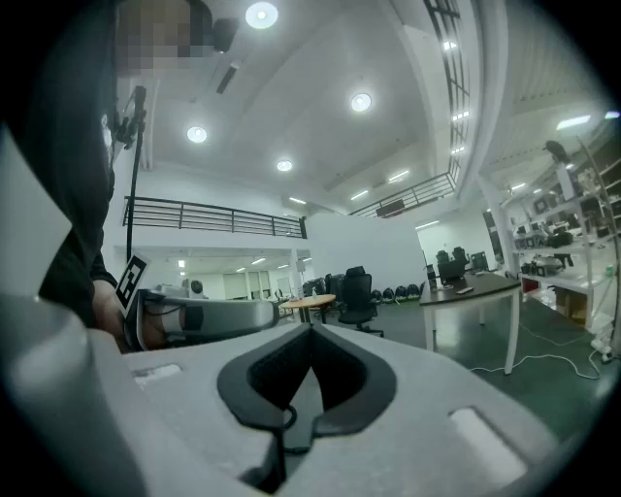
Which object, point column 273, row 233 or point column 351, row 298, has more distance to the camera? point column 273, row 233
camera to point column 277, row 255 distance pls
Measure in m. 5.09
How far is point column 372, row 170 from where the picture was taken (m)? 5.07
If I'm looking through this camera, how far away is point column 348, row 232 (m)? 4.56
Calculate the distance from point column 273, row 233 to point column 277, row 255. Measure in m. 0.86
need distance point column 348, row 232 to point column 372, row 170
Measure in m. 2.82
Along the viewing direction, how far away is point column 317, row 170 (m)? 4.83
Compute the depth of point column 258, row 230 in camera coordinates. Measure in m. 4.35
